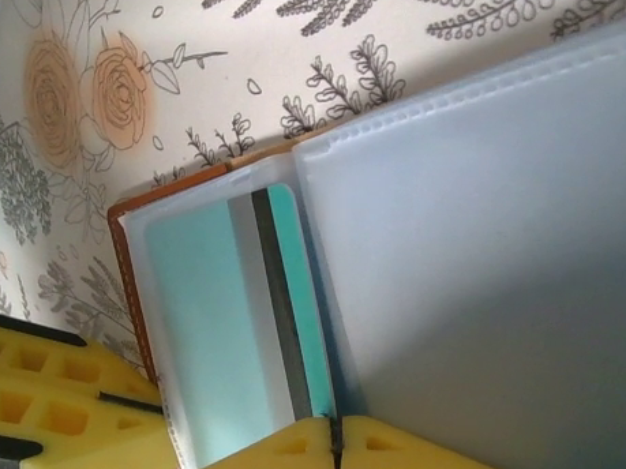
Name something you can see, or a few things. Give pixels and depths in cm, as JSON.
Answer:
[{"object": "raised grey-blue pocket page", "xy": [544, 255], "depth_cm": 6.7}, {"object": "teal-green card", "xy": [210, 310], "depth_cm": 11.6}]

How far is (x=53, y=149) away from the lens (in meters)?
0.172

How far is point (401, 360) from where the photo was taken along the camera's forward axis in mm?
85

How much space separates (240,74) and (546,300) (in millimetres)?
72

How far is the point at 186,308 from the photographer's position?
12.4cm

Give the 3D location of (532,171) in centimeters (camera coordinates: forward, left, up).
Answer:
(6.6, -2.8, 0.8)

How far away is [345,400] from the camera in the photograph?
0.095 meters

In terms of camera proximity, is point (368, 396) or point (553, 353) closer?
point (553, 353)

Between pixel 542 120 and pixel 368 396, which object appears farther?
pixel 368 396

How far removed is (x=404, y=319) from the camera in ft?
0.274

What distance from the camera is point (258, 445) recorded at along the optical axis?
0.079 metres

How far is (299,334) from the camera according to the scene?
0.097 meters

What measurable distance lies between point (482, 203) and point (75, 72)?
0.129 meters

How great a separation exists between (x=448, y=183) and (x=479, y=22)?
2.3 centimetres

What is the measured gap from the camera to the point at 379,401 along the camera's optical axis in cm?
8.9

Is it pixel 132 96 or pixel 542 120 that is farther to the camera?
pixel 132 96

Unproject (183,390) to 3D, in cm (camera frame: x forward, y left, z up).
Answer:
(13.0, 3.1, -3.8)

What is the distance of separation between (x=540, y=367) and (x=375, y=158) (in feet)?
0.126
